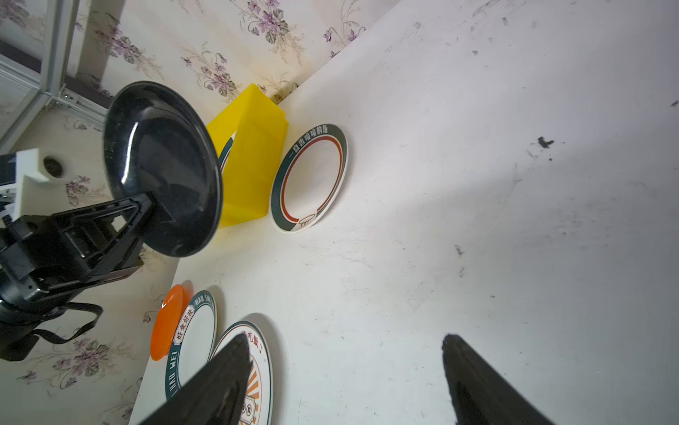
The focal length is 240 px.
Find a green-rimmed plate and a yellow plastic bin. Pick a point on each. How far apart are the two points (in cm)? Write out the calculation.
Green-rimmed plate: at (309, 176), depth ≈ 40.5 cm
Yellow plastic bin: at (248, 130), depth ≈ 43.5 cm
Offset in the image plane ≈ 14.3 cm
Depth offset = 43.5 - 40.5 = 3.0 cm
Straight-line distance = sqrt(offset in the image plane^2 + depth offset^2) = sqrt(14.3^2 + 3.0^2) = 14.6 cm
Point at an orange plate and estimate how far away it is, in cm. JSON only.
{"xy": [175, 301], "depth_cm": 56.0}
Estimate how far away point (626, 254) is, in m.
0.151
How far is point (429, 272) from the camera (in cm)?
22.5
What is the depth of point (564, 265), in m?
0.167
